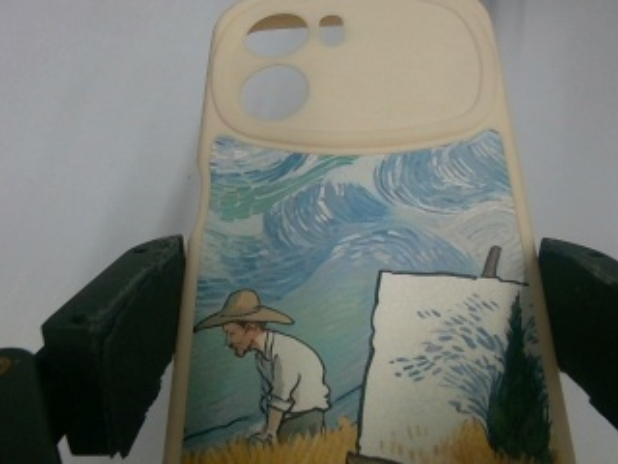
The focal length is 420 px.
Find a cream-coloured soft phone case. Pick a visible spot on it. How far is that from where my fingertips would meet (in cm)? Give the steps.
Where the fingertips would meet: pixel (358, 260), depth ≈ 11.4 cm
Cream-coloured soft phone case: pixel (364, 285), depth ≈ 8.2 cm
Ahead = object depth - fingertip depth = 8.2 - 11.4 = -3.2 cm
Right of the fingertips ≈ -0.1 cm
Down from the fingertips ≈ 0.3 cm
Straight-line distance = √(ahead² + right² + down²) = √((-3.2)² + (-0.1)² + 0.3²) = 3.2 cm
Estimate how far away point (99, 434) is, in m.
0.06
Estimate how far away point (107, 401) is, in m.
0.06
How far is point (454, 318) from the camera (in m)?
0.08
